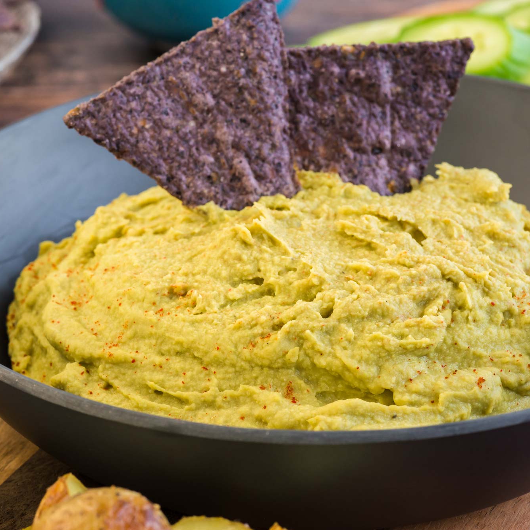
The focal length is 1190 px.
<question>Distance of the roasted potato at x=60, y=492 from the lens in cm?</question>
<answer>28.0 cm</answer>
